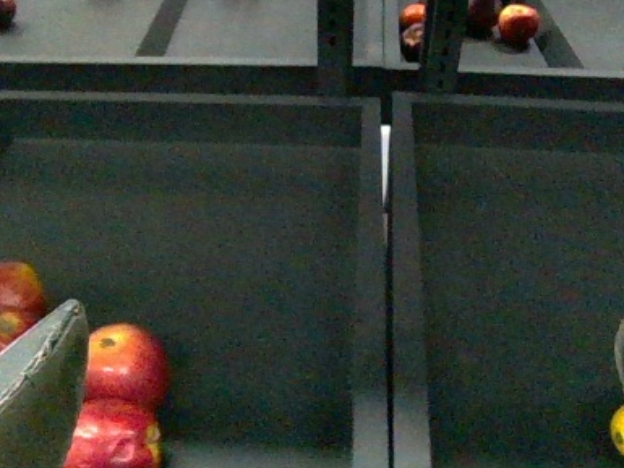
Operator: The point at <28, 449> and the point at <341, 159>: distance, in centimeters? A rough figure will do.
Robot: The distance is about 85 centimeters.
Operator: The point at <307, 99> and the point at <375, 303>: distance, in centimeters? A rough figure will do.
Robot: The distance is about 41 centimeters.
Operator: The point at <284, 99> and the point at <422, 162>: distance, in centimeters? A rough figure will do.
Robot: The distance is about 21 centimeters.
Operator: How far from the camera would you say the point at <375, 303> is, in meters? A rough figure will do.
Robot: The camera is 0.61 meters from the point at <375, 303>.
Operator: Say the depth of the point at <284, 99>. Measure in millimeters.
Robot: The camera is 911 millimeters from the point at <284, 99>.
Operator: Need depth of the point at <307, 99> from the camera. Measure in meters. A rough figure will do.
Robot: 0.92 meters.
